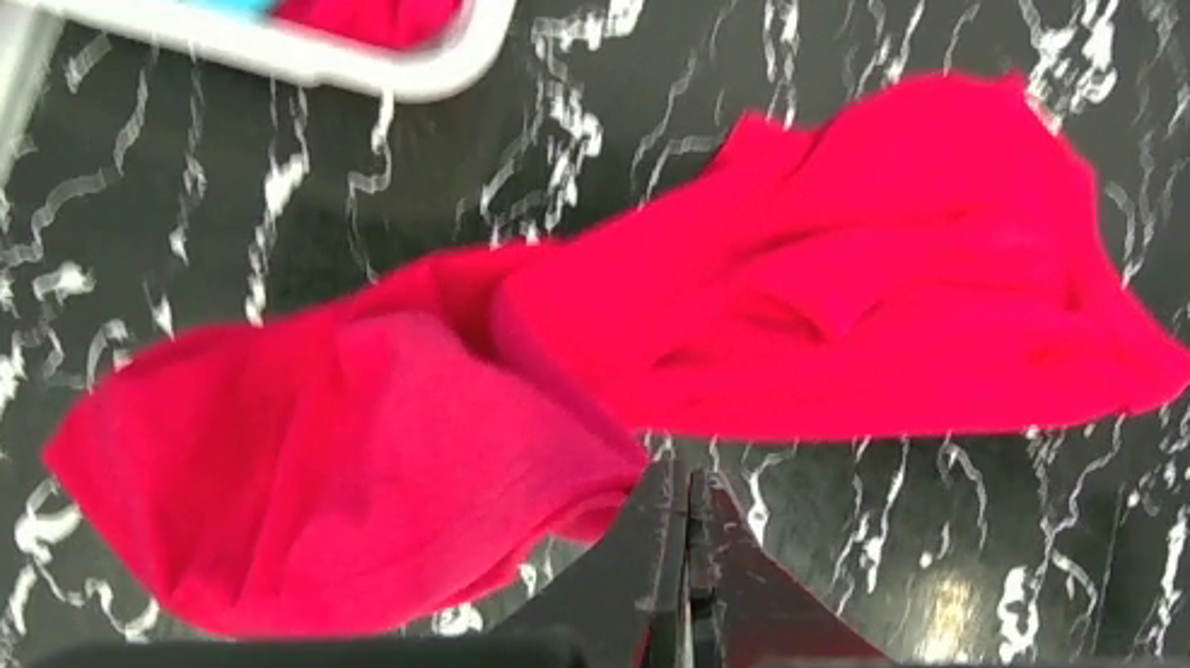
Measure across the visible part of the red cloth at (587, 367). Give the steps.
Physical size: about 52.8 cm
Edges: (85, 512), (1094, 222)
Apparent size = sqrt((1094 - 85)^2 + (512 - 222)^2) = 1050 px
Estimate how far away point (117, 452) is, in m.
0.401
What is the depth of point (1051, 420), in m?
0.519
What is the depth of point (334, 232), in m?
0.446
